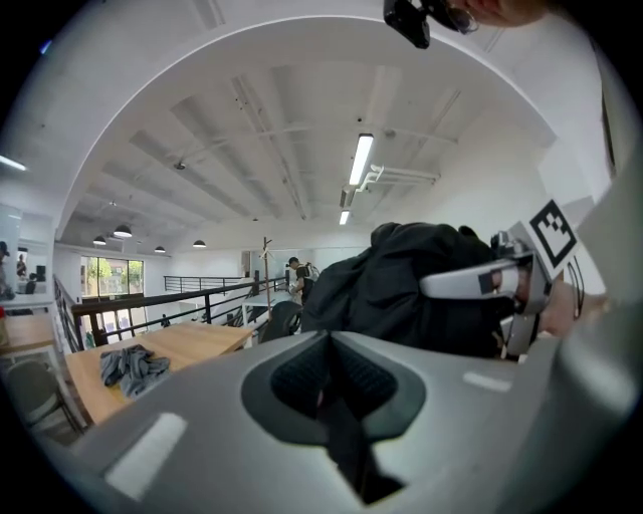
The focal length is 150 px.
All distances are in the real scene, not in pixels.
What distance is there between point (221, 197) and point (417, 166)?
5440 millimetres

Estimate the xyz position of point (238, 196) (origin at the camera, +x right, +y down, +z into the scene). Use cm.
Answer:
(-282.0, -193.8, 432.6)

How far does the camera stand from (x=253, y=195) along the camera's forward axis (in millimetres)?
4068

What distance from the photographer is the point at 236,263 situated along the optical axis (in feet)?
19.86

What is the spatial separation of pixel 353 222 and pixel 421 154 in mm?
4209

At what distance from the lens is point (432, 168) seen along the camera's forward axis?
7.644ft

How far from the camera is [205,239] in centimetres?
593.7

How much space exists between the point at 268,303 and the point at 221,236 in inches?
226.82

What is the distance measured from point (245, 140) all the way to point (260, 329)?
12.851 ft

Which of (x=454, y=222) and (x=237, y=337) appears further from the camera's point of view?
(x=454, y=222)

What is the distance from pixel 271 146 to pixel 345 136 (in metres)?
1.27

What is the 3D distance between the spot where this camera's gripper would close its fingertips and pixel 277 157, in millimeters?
3208

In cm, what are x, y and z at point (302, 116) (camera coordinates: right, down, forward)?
(-34.9, -213.1, 181.8)

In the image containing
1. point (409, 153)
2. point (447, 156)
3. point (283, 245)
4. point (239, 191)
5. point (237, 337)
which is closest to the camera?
point (237, 337)

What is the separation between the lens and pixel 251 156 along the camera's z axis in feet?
8.68

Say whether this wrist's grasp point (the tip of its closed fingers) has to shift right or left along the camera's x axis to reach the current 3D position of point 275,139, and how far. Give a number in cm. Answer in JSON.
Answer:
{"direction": "left", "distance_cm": 86.3}

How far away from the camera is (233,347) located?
0.93 metres

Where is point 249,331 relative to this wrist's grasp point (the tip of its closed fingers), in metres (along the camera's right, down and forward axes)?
(-0.708, 0.648, 1.114)

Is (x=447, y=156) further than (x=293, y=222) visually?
No

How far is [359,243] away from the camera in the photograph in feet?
20.63

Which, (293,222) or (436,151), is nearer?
(436,151)

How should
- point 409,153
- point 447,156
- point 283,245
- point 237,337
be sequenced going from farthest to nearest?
point 283,245, point 409,153, point 447,156, point 237,337

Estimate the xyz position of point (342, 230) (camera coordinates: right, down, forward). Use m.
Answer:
(0.689, -1.076, 6.283)

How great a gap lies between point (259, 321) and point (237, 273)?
12.089 ft

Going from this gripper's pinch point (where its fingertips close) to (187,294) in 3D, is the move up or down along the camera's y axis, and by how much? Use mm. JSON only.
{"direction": "down", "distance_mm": 408}

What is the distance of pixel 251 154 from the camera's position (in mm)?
2581

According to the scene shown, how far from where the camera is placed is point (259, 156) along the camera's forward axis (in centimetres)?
267.0
